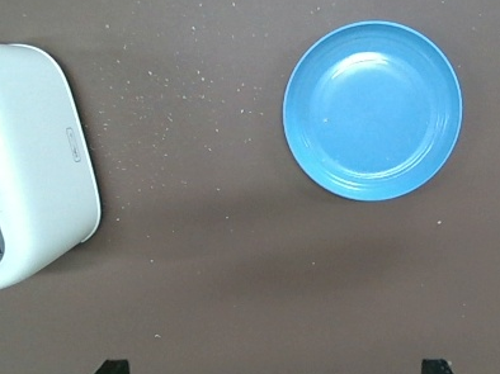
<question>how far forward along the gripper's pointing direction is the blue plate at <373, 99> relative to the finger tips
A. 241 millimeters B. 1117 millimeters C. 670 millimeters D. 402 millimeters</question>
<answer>D.</answer>
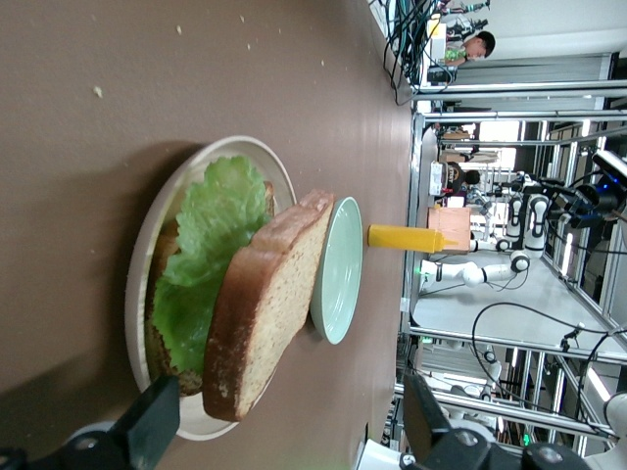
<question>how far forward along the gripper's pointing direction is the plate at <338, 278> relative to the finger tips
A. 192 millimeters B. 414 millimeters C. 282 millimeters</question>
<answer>B.</answer>
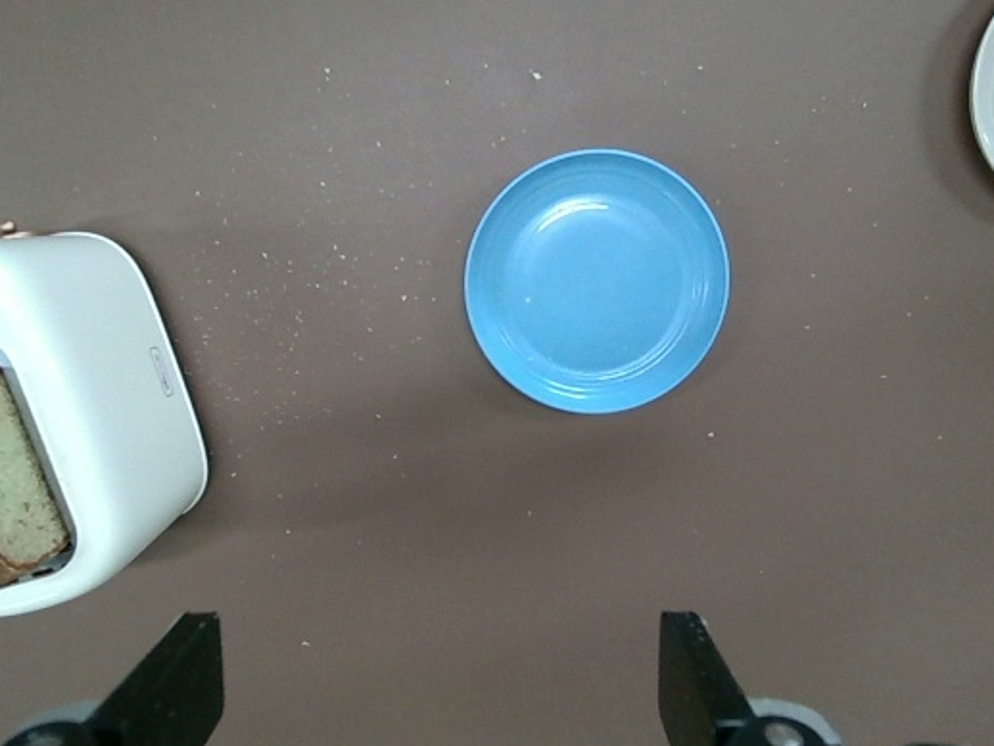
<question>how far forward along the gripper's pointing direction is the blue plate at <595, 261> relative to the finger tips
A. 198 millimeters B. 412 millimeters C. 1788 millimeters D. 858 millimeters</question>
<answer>B.</answer>
